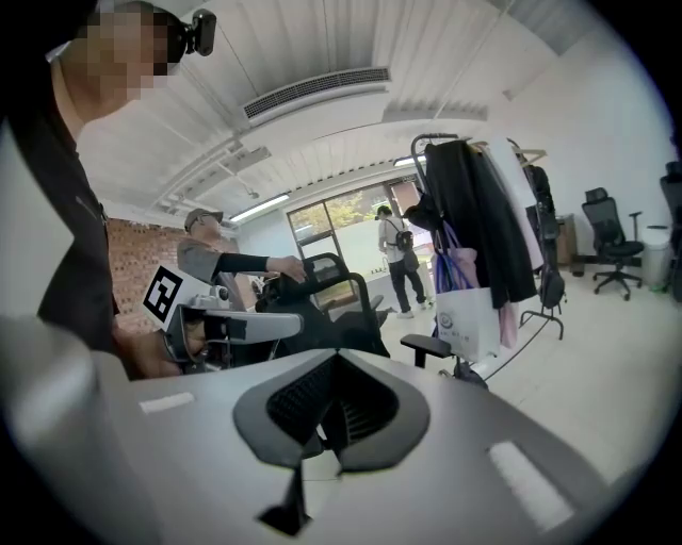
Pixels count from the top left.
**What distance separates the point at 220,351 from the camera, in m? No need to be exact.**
The point at 220,351 sits about 0.15 m away.

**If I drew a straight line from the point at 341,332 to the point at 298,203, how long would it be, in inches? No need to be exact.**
About 126 in apart.

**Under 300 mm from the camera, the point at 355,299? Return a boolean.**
false

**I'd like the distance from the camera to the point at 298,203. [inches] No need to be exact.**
Roughly 129 in from the viewpoint.

